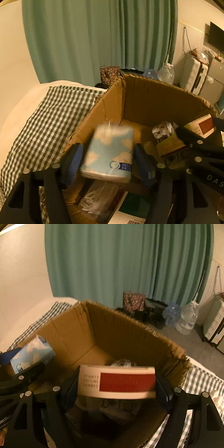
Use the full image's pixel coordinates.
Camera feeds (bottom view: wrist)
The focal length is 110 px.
**Please report the distance between the lens and the spot at pixel (126, 398).**
3.1 inches

**Please report the distance between the lens and the medicine box at (117, 382).**
3.4 inches

**Please report the distance between the lens and the spot at pixel (134, 261).**
43.4 inches

**Please report the distance between the lens and the spot at pixel (143, 299).**
58.4 inches

**Please report the distance between the lens and the spot at pixel (96, 295).**
35.3 inches

**Please report the distance between the lens and the spot at pixel (87, 272).**
27.9 inches

**The spot at pixel (86, 373): more than 2 inches from the lens or not?**
yes

**How far does the camera sit from the spot at pixel (59, 264)?**
21.6 inches

